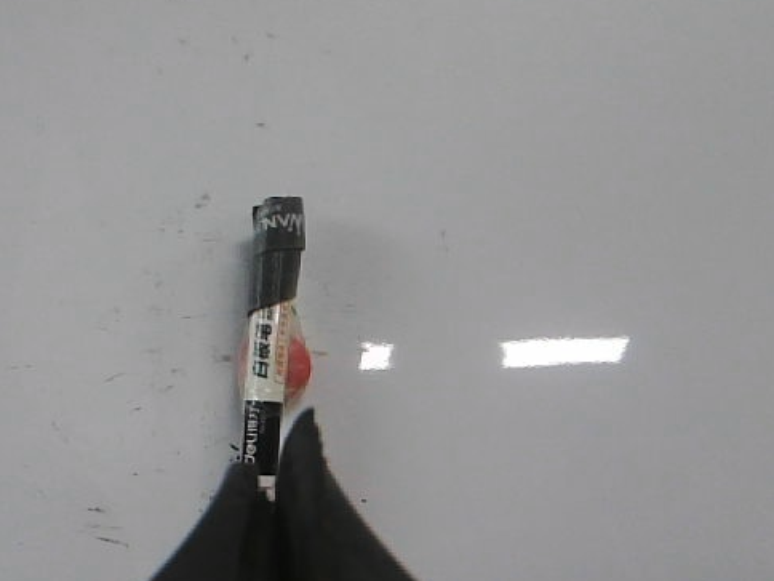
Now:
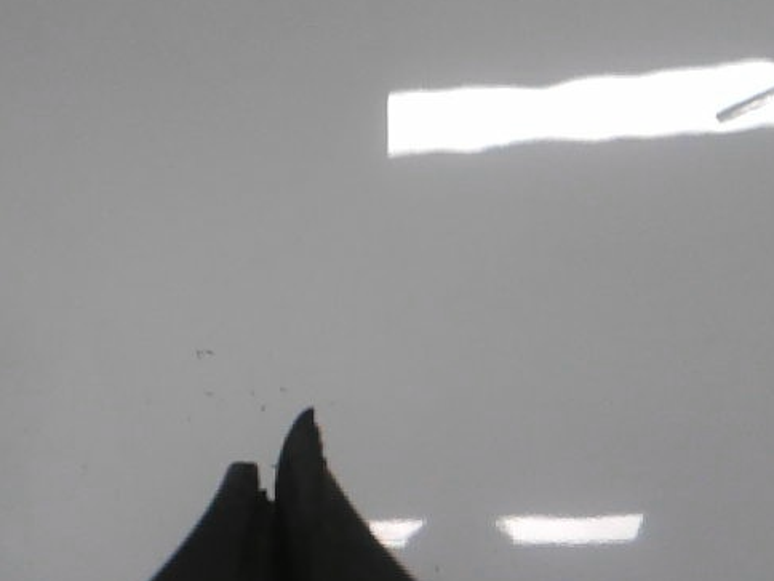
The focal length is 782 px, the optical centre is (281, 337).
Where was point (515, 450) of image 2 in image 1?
[540, 100]
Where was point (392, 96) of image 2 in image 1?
out of view
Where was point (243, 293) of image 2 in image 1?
out of view
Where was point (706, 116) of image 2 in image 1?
out of view
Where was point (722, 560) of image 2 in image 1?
[765, 217]
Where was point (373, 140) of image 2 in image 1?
out of view
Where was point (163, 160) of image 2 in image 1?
out of view
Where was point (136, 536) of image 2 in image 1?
[103, 201]
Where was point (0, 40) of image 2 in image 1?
out of view
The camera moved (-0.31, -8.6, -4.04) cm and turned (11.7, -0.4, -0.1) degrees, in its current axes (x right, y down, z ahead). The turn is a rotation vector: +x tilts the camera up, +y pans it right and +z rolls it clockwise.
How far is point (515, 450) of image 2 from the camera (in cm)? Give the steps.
Match in image 1: (540, 100)
Lens distortion: small
Without the rotation = (540, 100) rotated by (-11.7, 0.4, 0.1) degrees = (536, 266)
Parallax in y = 266 - 450 = -184 px
Pixels from centre = 266 - 337 = -71 px
Depth = (focal length × move down - pixels from centre × move ahead) / parallax = (782 × (-8.6) - (-71) × (-4.04)) / (-184) = (-6725.2 - 286.84) / (-184) = -7012.04 / (-184) = 38.1 cm
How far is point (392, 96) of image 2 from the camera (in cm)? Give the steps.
Match in image 1: out of view, so can't triangulate
Estimated depth ≈ 44.4 cm
